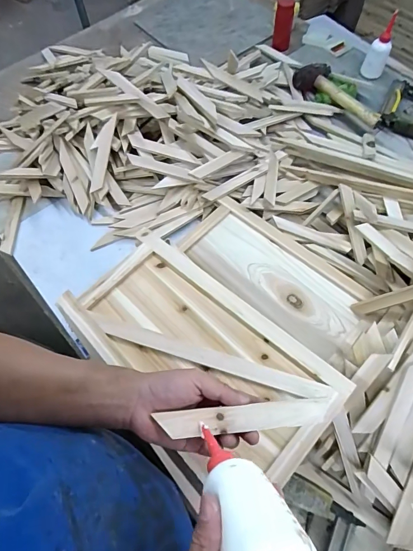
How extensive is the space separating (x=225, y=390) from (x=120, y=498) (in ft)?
0.473

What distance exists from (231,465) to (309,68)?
1.038 metres

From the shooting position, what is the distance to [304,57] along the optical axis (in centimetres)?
109.1

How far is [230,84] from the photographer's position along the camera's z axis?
0.903 meters

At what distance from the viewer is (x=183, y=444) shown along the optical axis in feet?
1.298

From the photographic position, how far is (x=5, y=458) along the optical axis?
0.259 m

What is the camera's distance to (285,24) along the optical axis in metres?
1.052

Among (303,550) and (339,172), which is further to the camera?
(339,172)

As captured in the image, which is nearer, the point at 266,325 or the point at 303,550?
the point at 303,550

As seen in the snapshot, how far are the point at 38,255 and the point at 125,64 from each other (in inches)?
20.53

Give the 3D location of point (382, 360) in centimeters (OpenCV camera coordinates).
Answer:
(28.2, 13.6, 56.8)

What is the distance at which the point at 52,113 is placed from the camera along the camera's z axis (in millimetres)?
913

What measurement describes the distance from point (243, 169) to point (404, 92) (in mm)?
517

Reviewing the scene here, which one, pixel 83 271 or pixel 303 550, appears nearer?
pixel 303 550

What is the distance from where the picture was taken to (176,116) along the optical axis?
0.852 metres

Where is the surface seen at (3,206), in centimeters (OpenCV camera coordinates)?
(-52.3, -17.8, 90.9)

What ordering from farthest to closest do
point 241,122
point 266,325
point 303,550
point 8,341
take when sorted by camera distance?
point 241,122 > point 266,325 > point 8,341 > point 303,550

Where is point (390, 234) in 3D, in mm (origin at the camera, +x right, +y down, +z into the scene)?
(382, -84, 733)

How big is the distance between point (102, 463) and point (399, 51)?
215.8 centimetres

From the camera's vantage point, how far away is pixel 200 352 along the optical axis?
1.862 ft

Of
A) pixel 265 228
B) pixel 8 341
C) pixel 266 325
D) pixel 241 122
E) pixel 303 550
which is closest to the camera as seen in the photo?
pixel 303 550

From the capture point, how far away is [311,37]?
110.3cm

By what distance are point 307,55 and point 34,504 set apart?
1.268 m
